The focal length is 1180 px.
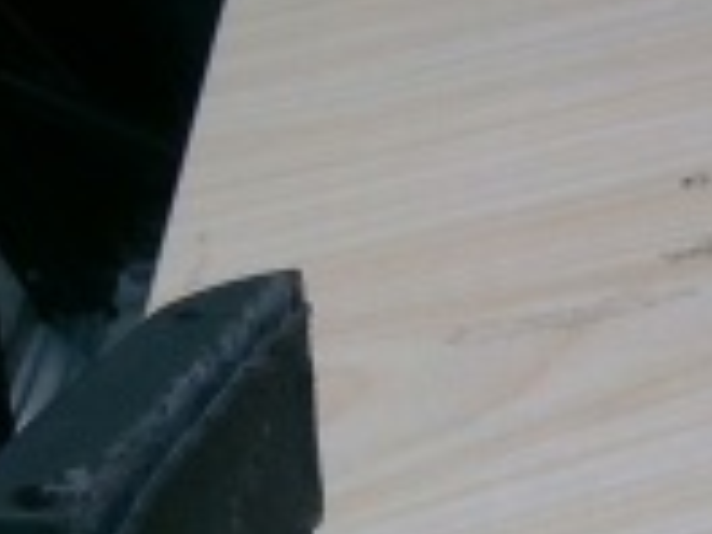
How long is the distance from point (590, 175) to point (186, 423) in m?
0.211

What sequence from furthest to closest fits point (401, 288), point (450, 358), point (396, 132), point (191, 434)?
point (396, 132)
point (401, 288)
point (450, 358)
point (191, 434)

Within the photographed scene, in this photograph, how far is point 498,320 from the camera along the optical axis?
252mm

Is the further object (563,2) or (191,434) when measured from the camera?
(563,2)

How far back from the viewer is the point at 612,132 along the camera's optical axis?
0.292 metres

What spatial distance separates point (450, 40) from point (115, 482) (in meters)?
0.292

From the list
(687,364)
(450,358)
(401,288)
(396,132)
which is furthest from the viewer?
(396,132)

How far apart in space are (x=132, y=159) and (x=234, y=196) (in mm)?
1004

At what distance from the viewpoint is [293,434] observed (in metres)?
0.100

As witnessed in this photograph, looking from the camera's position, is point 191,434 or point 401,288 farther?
point 401,288

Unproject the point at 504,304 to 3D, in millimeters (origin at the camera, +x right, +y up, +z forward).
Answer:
(32, -8, 256)

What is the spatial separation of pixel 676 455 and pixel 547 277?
0.061 meters

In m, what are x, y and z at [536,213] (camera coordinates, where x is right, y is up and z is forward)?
(0.043, 0.013, 0.276)

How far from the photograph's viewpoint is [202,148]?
1.143 ft

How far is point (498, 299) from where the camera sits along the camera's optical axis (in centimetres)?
25.7

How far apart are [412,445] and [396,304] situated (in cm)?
4.3

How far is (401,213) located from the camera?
29.4 cm

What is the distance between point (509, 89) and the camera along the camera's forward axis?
32.2 cm

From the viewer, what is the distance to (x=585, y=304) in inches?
9.72

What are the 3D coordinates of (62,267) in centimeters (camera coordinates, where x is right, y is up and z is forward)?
(-29.6, 0.0, 134.8)

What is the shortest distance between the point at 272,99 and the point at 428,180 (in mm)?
76

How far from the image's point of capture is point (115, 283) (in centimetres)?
138.9
